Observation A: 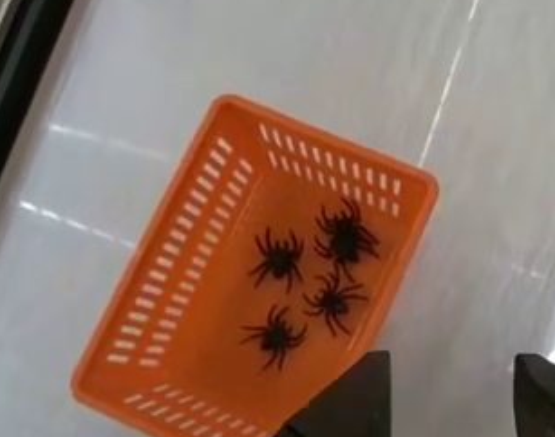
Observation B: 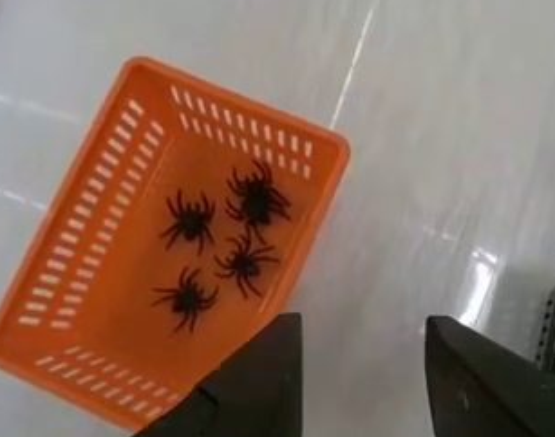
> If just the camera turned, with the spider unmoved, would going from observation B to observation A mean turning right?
no
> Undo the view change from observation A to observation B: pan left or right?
left
